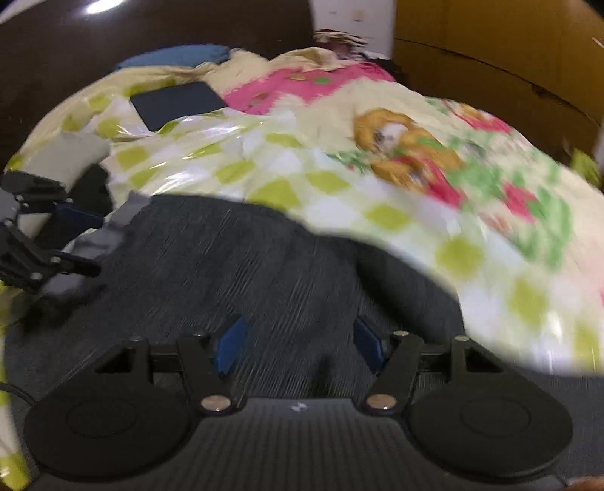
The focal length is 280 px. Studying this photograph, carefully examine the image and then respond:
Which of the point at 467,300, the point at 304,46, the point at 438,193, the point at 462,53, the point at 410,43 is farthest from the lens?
the point at 410,43

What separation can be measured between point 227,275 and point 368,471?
232 mm

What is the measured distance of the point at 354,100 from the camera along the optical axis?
2.123 feet

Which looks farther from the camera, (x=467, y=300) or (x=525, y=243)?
(x=525, y=243)

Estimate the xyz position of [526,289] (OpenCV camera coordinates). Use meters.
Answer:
(0.270, 0.037, 0.258)

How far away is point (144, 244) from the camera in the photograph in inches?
10.81

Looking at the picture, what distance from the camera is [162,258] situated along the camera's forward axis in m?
0.263

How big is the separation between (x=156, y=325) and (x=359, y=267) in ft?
0.635

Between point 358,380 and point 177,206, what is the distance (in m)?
0.271

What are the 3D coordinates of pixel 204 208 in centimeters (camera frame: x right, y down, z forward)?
(-11.2, -5.7, 30.4)

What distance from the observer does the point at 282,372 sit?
0.644 feet

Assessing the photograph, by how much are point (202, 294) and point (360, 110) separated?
566mm

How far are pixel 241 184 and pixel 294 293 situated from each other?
7.22 inches

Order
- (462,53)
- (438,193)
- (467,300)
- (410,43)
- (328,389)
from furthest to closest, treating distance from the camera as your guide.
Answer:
1. (410,43)
2. (462,53)
3. (438,193)
4. (467,300)
5. (328,389)

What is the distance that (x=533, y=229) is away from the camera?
31.5 cm

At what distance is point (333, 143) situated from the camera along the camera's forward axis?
53.0cm

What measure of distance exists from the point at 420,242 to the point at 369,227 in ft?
0.215

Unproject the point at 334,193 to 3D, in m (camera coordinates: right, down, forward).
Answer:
(0.045, -0.092, 0.390)

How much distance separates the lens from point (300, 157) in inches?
16.35

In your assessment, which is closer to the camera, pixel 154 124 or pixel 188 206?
pixel 188 206

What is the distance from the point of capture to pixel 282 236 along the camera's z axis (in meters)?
0.288

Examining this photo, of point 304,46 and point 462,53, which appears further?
point 462,53

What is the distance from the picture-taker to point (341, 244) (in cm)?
28.6
